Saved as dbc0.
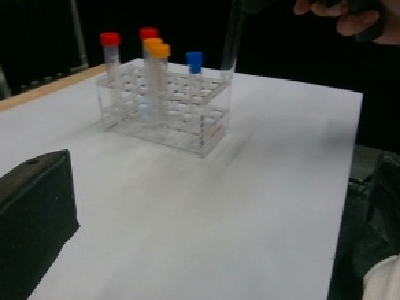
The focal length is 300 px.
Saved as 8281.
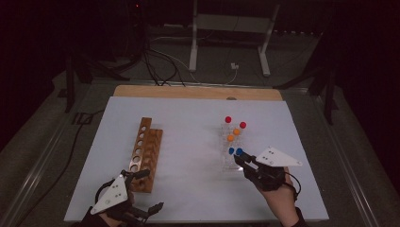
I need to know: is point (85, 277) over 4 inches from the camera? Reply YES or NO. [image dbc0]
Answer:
YES
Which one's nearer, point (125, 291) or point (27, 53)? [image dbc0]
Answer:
point (125, 291)
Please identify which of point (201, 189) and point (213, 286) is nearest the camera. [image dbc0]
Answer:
point (213, 286)
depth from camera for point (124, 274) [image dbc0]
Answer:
about 8.7 inches
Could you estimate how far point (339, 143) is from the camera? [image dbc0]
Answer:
about 15.2 inches
